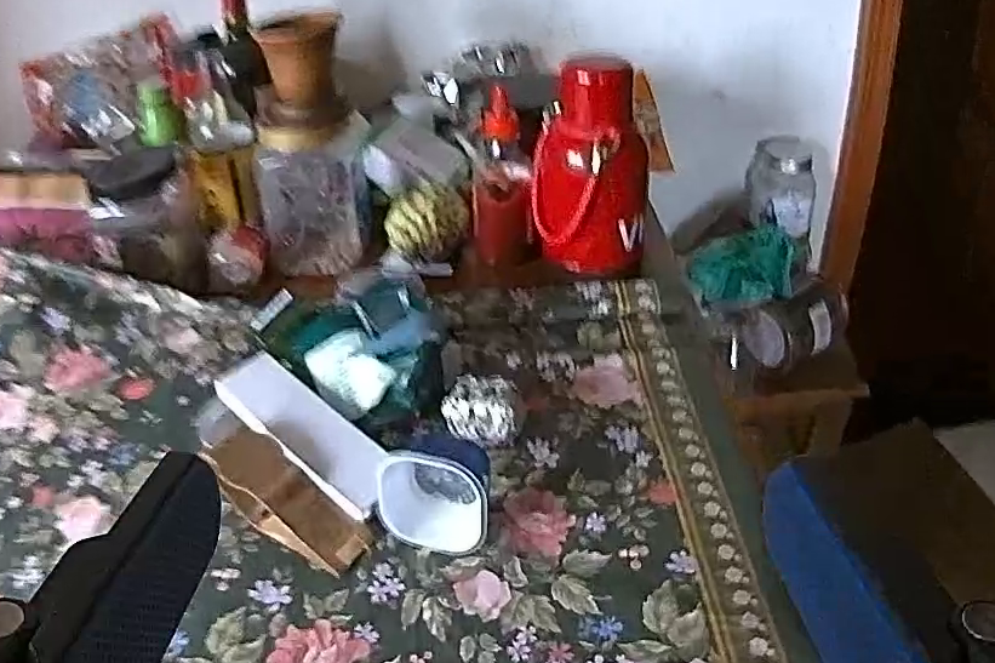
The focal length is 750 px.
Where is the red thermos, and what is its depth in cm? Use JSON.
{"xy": [590, 183], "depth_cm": 62.0}
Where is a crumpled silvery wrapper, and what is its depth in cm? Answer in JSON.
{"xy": [481, 407], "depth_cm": 50.3}
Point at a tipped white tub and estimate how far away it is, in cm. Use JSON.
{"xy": [436, 498], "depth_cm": 44.7}
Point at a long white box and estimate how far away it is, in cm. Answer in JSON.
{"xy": [297, 426], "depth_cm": 50.2}
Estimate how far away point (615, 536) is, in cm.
45.0
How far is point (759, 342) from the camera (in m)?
0.925
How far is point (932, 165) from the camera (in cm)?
174.1
